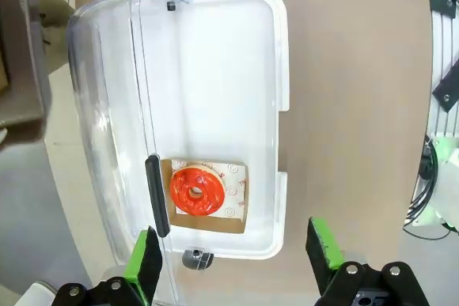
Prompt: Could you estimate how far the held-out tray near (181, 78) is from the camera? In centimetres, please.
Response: ~43.5 cm

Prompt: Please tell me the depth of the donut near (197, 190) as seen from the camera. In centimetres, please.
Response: ~47.3 cm

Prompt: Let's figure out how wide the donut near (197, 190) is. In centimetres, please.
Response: ~9.0 cm

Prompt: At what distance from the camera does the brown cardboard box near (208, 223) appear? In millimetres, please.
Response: ~494 mm

